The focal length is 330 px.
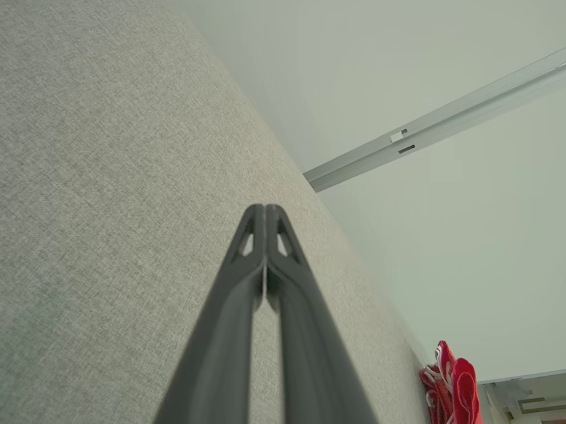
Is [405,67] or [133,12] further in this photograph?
[405,67]

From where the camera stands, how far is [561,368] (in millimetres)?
1137

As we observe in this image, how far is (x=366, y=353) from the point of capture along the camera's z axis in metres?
0.39

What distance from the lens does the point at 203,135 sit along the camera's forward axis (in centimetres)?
26.9

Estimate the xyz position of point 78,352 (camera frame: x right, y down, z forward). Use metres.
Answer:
(-0.091, 0.063, 0.136)

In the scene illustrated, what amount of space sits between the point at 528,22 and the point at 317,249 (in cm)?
56.8

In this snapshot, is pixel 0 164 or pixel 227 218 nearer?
pixel 0 164

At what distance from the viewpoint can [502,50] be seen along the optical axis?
0.60 meters

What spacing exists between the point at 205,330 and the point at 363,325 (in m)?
0.39

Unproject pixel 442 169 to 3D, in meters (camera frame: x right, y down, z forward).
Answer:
(0.365, -0.099, 0.768)

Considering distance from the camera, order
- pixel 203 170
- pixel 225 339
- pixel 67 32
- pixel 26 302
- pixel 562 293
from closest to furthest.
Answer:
pixel 225 339, pixel 26 302, pixel 67 32, pixel 203 170, pixel 562 293

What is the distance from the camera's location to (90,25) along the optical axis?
8.05 inches

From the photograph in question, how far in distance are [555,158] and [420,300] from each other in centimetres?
52.7

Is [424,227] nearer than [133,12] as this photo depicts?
No

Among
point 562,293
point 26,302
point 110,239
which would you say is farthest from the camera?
point 562,293

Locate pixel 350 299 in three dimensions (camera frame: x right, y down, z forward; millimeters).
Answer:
(83, 108, 411)

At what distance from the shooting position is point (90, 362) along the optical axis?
0.14 meters

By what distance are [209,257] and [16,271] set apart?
11.6cm

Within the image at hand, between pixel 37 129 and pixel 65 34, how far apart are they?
8.0 centimetres

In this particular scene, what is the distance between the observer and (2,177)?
0.13 m

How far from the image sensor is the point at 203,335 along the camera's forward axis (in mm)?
61

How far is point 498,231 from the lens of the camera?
0.85 m

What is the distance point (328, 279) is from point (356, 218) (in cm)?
52.8
